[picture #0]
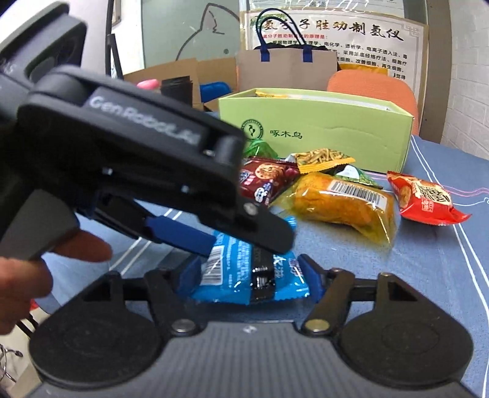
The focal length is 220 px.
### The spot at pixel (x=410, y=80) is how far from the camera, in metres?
0.790

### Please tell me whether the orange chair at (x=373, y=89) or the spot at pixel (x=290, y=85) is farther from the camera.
spot at pixel (x=290, y=85)

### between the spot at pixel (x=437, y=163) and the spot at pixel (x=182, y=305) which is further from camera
spot at pixel (x=437, y=163)

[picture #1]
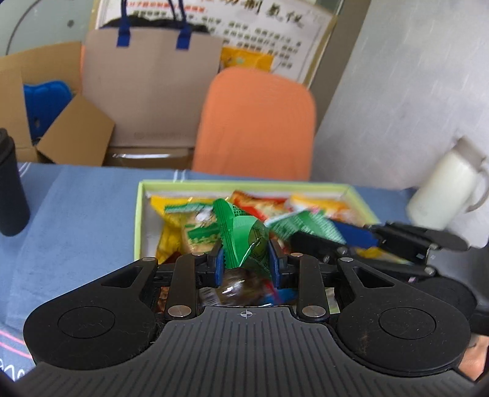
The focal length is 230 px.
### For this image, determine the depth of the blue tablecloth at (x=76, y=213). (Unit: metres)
0.246

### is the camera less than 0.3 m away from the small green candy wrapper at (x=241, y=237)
yes

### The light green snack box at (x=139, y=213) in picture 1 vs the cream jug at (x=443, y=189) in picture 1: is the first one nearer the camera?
yes

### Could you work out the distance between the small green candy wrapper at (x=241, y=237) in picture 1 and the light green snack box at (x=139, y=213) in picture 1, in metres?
0.102

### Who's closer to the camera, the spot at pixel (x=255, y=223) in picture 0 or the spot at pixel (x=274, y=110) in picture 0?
spot at pixel (x=255, y=223) in picture 0

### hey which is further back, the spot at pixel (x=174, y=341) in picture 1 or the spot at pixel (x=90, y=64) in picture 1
spot at pixel (x=90, y=64) in picture 1

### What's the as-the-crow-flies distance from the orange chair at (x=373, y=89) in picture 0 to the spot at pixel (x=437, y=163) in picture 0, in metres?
0.469

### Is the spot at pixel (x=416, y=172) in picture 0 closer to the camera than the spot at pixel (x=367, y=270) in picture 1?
no

